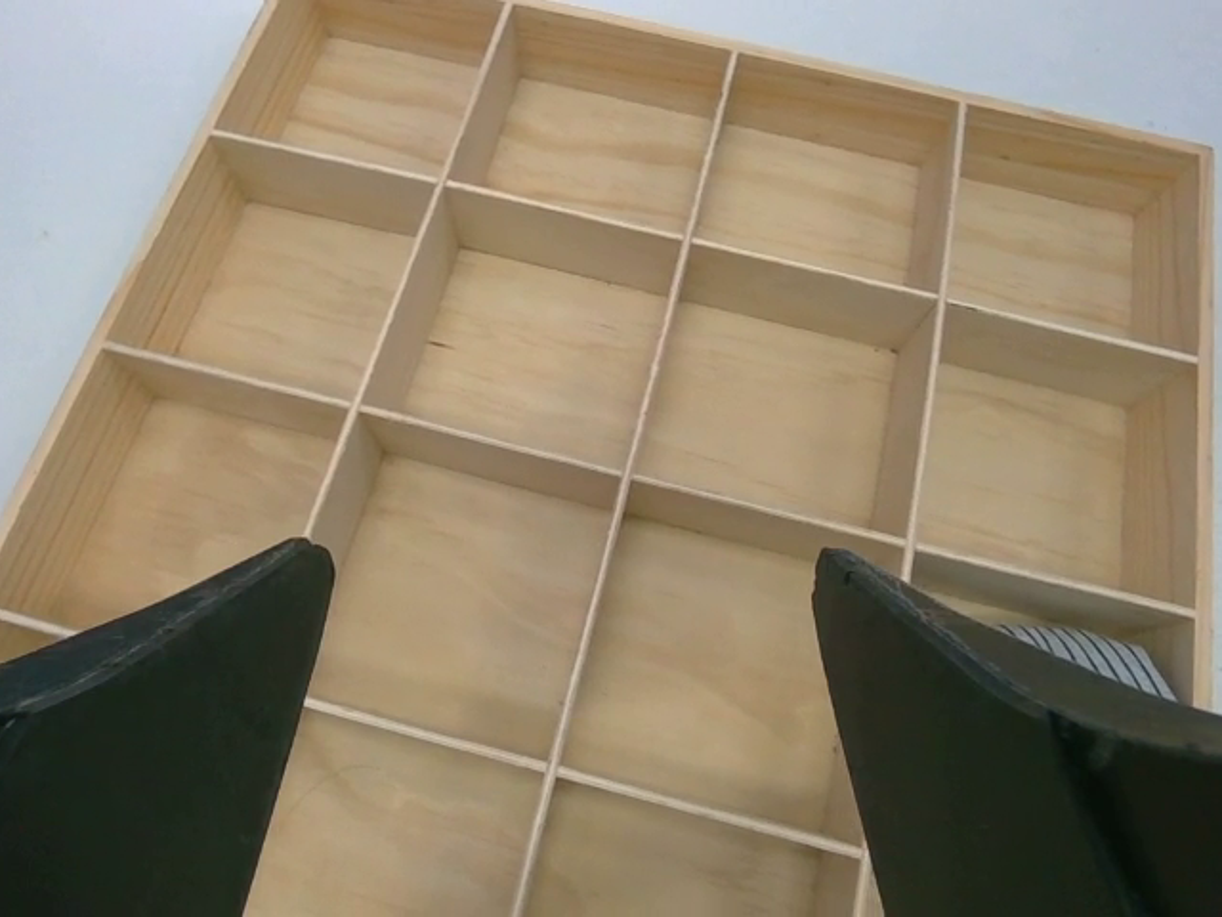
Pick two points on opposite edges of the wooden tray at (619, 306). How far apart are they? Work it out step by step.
Real size: about 45.8 cm
Edge pixels: (34, 455), (1208, 461)
Size in pixels = sqrt((1208 - 34)^2 + (461 - 455)^2) = 1174 px
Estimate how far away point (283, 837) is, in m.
0.31
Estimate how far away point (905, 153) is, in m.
0.41
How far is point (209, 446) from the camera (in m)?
0.36
